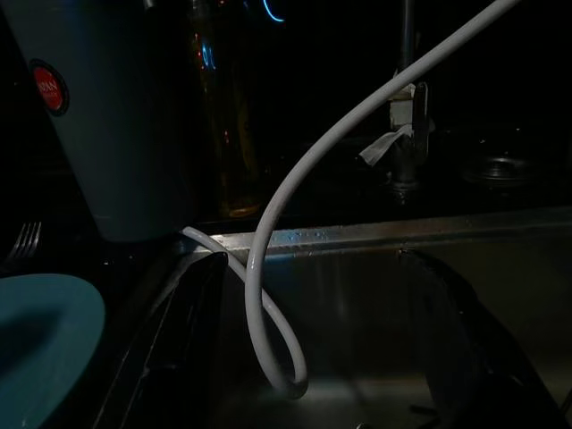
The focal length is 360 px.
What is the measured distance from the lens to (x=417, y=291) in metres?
0.098

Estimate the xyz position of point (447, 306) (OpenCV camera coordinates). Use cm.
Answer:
(3.7, 2.2, 8.1)

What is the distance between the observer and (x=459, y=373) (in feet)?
0.240

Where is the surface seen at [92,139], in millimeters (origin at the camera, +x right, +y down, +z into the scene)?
(-180, -66, 333)

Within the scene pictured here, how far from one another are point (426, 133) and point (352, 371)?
288mm

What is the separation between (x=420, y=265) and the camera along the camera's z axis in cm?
9.6

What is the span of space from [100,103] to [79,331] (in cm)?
19.8

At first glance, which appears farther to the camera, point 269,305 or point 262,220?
point 269,305

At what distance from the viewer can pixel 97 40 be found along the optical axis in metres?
0.299

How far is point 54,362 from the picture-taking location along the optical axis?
0.212 m

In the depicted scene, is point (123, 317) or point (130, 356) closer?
point (130, 356)

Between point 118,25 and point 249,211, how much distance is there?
0.718 feet

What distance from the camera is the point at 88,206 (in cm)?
37.9

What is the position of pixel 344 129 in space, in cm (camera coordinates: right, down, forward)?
(4.5, -6.2, 27.4)

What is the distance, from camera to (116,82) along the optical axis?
31.6 centimetres

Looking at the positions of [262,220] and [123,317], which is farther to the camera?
[123,317]

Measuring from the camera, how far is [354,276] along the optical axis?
1.259 ft

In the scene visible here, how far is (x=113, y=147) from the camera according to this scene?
0.337 metres

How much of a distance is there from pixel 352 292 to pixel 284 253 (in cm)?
8.6

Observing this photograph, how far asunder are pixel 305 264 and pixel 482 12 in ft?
0.865

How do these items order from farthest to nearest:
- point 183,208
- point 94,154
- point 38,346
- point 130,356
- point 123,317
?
1. point 183,208
2. point 94,154
3. point 123,317
4. point 38,346
5. point 130,356

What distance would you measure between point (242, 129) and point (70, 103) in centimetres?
16.0

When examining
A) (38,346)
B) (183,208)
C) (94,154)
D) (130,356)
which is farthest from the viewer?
(183,208)
